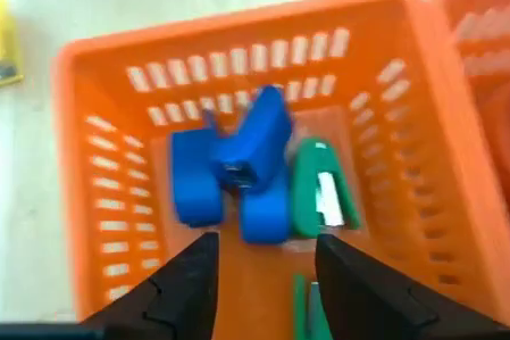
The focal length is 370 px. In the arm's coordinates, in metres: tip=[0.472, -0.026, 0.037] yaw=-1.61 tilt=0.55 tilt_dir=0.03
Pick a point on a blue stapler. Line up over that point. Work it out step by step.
Blue stapler: at (247, 154)
Spot straight below the gripper: (266, 254)
Error right in the picture ≈ -0.008 m
Error up in the picture ≈ 0.032 m
Picture right, in the arm's axes = (cos(yaw), sin(yaw)) = (cos(-1.61), sin(-1.61)) = (-0.039, -0.999)
Picture up, in the arm's axes = (-sin(yaw), cos(yaw)) = (0.999, -0.039)
Move = error right × picture right + error up × picture up = -0.008 × (-0.039, -0.999) + 0.032 × (0.999, -0.039) = (0.032, 0.007) m
Goal = tip + move = (0.472, -0.026) + (0.032, 0.007) = (0.504, -0.019) m
Distance to move = √(0.032² + 0.007²) = 0.033 m
Lined up to begin with (within 0.02 m)? 0.033 ≥ 0.02, so no
